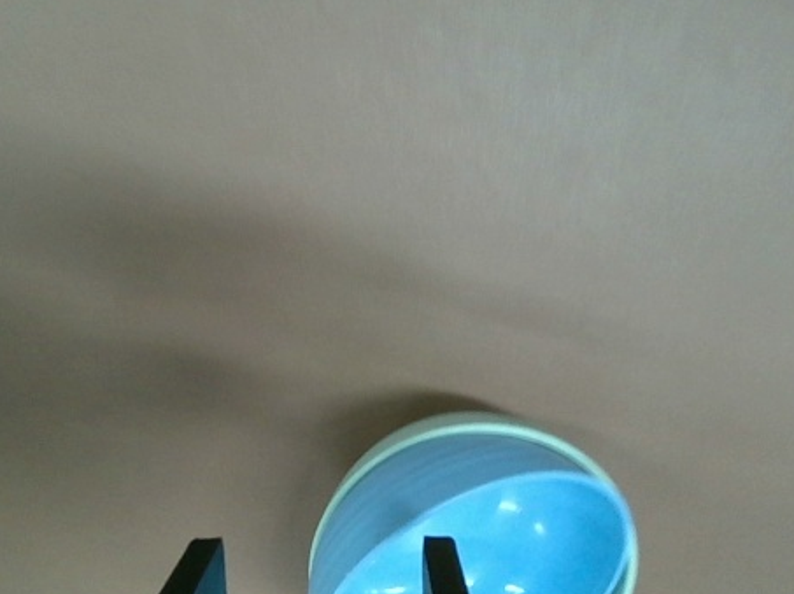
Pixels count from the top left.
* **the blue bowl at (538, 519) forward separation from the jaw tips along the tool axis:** 4.8 inches
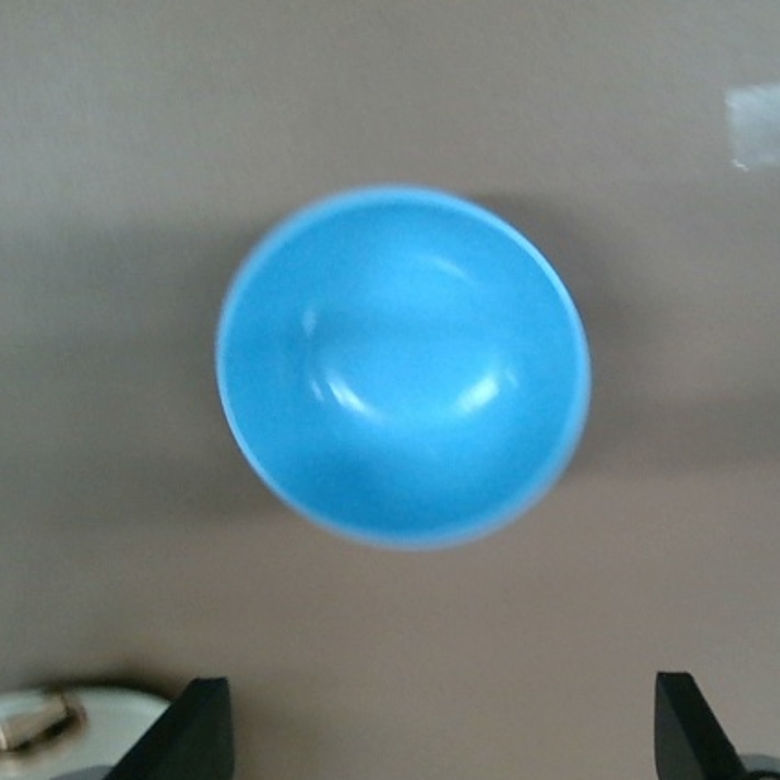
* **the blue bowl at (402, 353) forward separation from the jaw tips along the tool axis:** 5.7 inches
